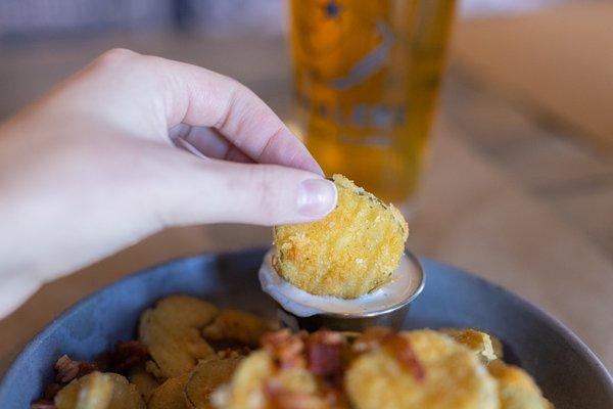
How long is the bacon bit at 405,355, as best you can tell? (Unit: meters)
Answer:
About 0.017 m.
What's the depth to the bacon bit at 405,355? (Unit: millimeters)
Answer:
311 mm or so.
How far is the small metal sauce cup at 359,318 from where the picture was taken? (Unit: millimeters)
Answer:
The camera is 373 mm from the small metal sauce cup at 359,318.
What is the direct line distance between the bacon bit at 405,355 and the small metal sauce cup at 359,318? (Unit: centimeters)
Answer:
Approximately 6.3 cm.
